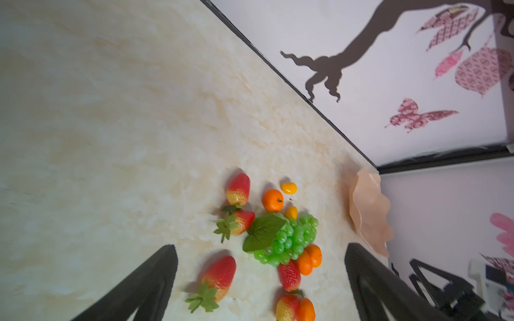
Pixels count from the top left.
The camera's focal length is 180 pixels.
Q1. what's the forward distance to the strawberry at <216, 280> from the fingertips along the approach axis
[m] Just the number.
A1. 0.080

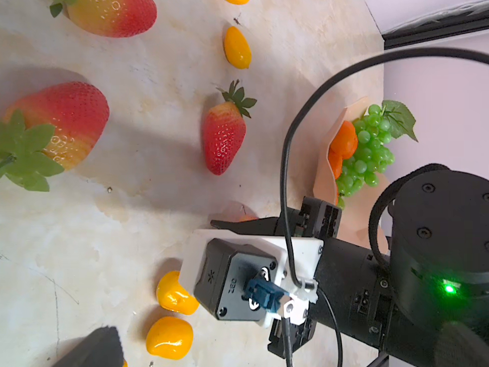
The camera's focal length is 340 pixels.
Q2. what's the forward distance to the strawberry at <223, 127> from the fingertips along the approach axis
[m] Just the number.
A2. 0.198

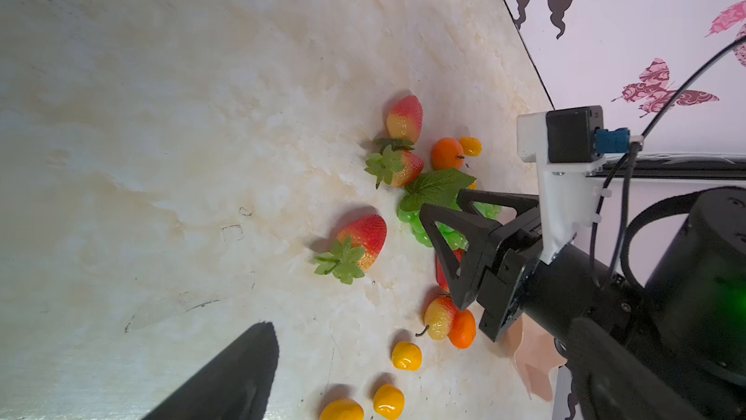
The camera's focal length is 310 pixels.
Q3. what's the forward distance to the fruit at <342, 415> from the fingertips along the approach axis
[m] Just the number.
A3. 0.078

